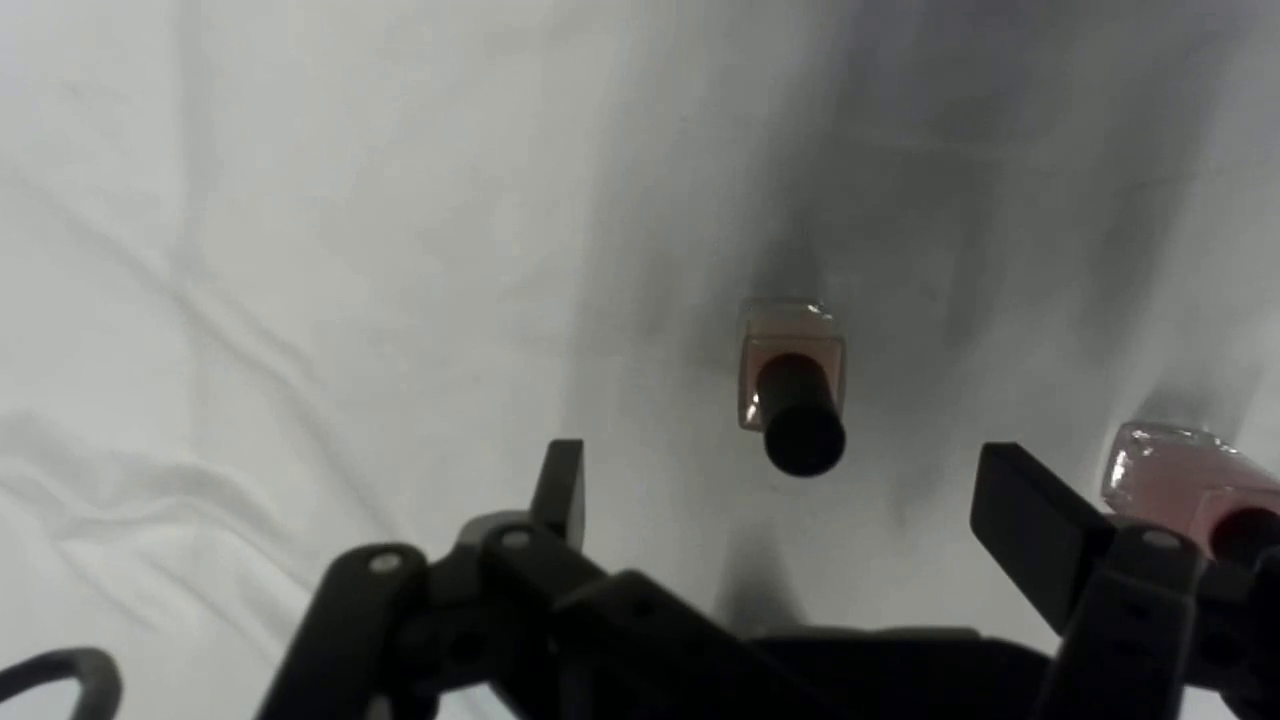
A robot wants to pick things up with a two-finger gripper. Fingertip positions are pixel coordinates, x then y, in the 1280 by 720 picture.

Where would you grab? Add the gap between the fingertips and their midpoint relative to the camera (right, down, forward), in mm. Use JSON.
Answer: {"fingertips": [[704, 408], [872, 371]], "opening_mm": 41, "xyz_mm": [35, 6, 180]}

